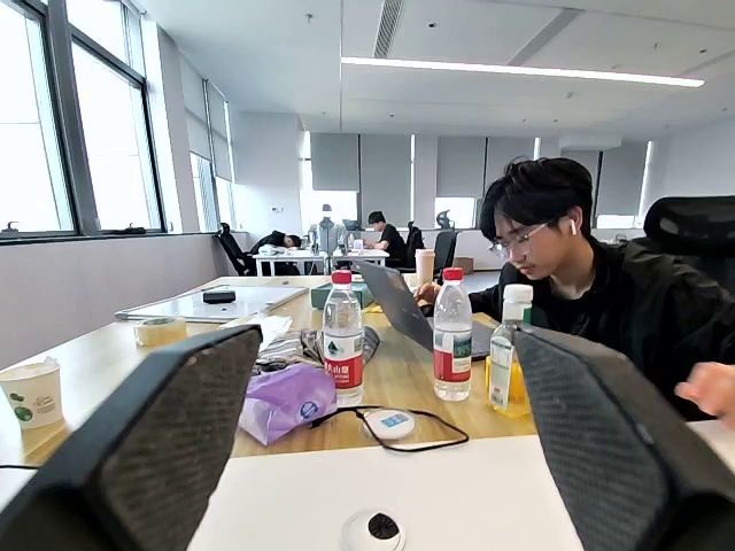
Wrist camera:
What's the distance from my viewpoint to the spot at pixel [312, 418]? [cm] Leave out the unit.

49.2

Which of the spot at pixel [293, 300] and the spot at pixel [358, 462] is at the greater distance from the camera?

spot at pixel [293, 300]

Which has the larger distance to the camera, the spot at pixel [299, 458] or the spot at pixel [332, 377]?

spot at pixel [332, 377]

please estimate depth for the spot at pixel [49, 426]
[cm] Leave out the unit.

50.9

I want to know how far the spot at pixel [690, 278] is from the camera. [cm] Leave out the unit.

64.2

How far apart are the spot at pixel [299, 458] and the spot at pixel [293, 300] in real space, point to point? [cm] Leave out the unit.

97.2

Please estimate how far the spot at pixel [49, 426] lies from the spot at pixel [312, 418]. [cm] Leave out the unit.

39.3

